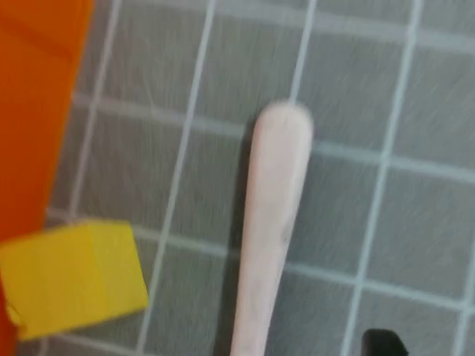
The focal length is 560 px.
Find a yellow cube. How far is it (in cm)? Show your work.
Pixel: (71, 274)
Endpoints: (59, 227), (83, 326)
Span in pixels = √((83 − 59)² + (326 − 227)²) = 102 px
Real span ≈ 3.4 cm
Distance = focal length × real span ÷ span in pixels = 560 × 3.4 ÷ 102 = 18.7 cm
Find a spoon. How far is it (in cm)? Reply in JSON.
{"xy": [267, 242], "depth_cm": 20.5}
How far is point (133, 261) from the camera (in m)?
0.215
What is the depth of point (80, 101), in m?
0.226
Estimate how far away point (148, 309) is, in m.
0.221
